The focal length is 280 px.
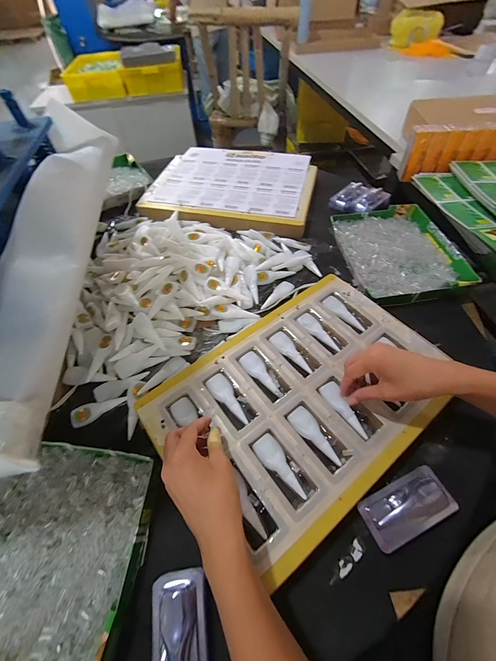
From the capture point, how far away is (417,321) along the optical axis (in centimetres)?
51.7

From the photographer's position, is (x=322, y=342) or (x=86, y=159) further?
(x=86, y=159)

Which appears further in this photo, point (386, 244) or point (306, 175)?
point (306, 175)

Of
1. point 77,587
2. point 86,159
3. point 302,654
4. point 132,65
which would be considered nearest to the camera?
point 302,654

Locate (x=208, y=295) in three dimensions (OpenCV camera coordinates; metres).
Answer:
(-0.073, -0.066, 0.515)

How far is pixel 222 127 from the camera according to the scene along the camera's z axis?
1.61 metres

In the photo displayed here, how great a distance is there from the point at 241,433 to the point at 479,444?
13.36 inches

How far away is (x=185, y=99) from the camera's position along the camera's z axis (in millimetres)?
1954

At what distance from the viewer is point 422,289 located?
0.54m

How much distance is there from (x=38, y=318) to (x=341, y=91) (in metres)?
1.64

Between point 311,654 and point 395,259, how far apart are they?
2.037 ft

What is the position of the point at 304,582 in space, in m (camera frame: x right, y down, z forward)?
(0.064, 0.285, 0.312)

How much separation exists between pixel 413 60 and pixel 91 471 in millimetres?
2167

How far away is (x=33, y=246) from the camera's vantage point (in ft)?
1.23

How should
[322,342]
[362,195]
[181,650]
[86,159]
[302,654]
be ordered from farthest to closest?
[362,195], [86,159], [322,342], [181,650], [302,654]

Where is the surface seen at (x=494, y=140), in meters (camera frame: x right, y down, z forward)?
(0.616, -0.474, 0.690)

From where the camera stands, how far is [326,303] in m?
0.49

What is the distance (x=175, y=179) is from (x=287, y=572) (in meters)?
0.84

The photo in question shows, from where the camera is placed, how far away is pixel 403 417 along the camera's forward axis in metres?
0.38

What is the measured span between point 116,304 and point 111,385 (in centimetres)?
15.2

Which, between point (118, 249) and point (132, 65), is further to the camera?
point (132, 65)

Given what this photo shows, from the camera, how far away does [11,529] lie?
0.34 metres

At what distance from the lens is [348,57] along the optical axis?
1384 millimetres
